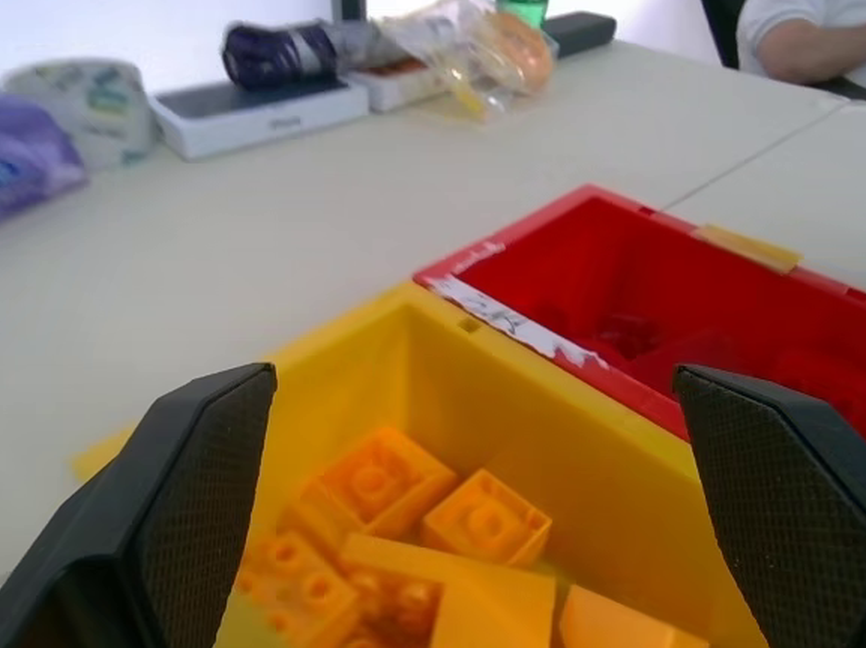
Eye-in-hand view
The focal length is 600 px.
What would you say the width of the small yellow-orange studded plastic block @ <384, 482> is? 0.036m
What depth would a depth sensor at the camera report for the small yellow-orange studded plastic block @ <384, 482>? 0.214m
